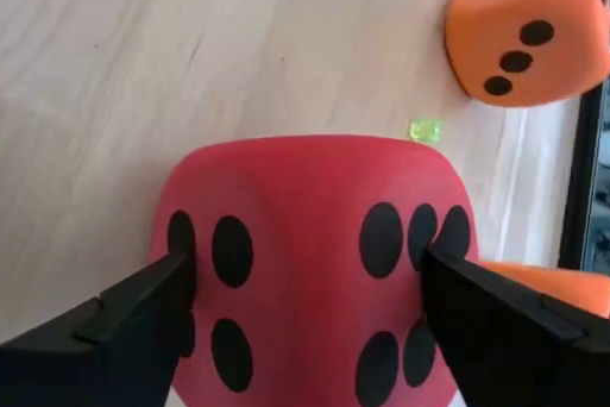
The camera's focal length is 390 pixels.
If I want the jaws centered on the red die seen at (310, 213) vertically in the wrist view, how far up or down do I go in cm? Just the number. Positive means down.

-2.3

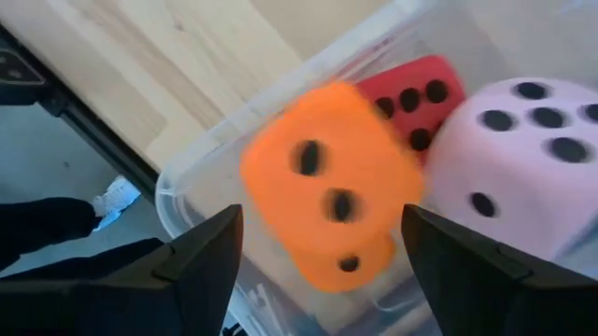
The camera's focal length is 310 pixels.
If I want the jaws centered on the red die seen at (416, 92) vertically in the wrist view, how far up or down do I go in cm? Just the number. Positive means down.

-2.9

